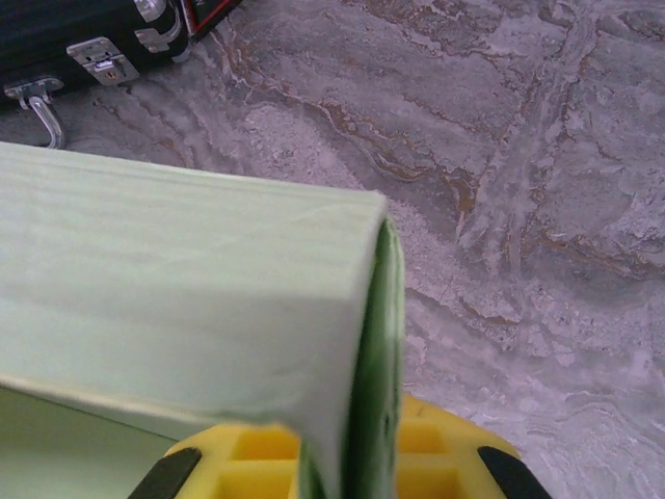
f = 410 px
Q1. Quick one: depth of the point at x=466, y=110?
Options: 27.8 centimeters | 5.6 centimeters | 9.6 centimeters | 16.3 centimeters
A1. 27.8 centimeters

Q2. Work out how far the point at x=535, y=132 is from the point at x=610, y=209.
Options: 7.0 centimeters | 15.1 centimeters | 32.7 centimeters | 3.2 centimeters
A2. 7.0 centimeters

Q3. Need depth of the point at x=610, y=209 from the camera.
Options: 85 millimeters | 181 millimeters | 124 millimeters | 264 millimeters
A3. 264 millimeters

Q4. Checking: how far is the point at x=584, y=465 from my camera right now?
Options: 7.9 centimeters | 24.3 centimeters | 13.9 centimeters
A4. 24.3 centimeters

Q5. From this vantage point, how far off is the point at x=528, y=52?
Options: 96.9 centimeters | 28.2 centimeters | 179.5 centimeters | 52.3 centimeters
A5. 28.2 centimeters

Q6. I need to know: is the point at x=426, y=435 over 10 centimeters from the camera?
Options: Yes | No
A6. No

